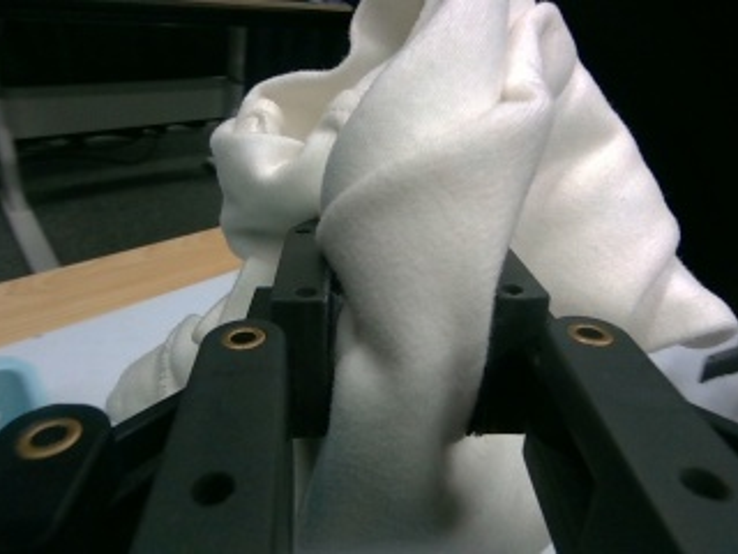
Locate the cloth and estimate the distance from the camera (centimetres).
(462,197), 7.4 cm
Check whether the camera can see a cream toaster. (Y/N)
N
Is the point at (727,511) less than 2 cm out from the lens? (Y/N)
N
